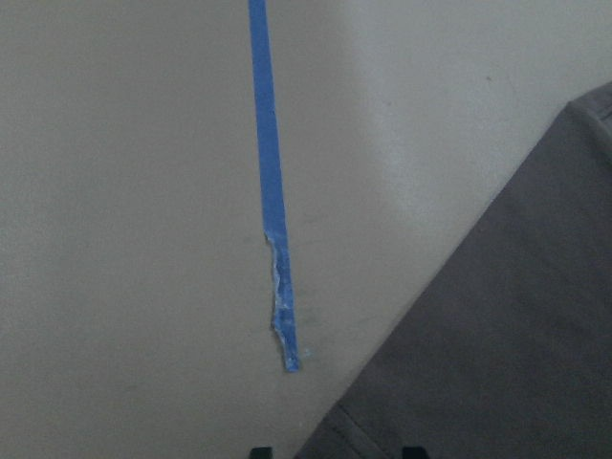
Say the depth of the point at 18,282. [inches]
7.2 inches
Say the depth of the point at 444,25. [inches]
10.2 inches
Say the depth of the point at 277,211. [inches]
7.9 inches
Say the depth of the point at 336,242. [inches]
7.7 inches
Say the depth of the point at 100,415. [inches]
6.3 inches
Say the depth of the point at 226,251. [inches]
7.5 inches
